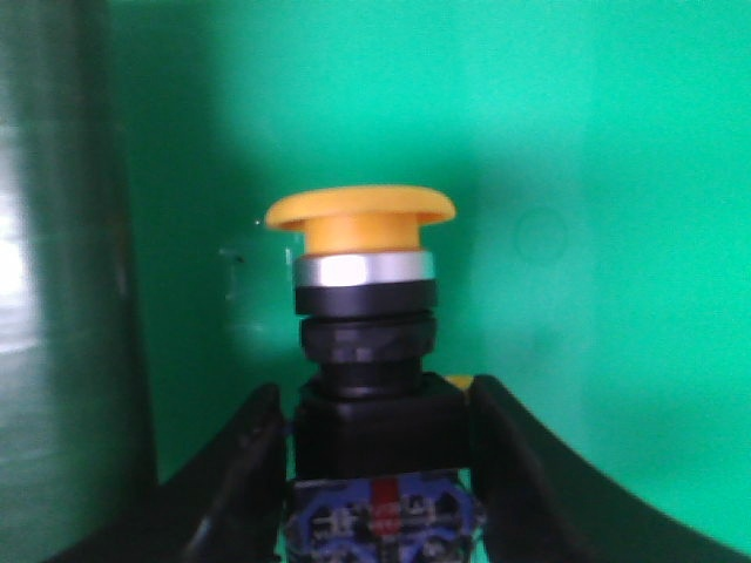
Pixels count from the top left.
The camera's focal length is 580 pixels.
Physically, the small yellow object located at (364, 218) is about 3.6 cm in length.
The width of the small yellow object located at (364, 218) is 1.1 cm.
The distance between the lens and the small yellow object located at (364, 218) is 10.1 cm.
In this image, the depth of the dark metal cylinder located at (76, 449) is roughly 8.5 cm.
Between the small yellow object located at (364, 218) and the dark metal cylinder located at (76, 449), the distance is 5.7 cm.
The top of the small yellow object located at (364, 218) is 4.3 cm above the work surface.
